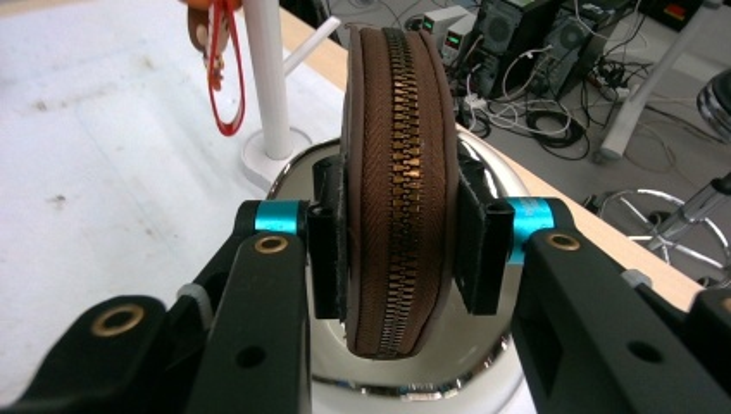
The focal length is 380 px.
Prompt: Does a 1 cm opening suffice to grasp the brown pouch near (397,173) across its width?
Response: No

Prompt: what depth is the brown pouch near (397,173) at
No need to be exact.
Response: 9 cm

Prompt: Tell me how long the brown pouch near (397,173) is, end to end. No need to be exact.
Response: 10 cm

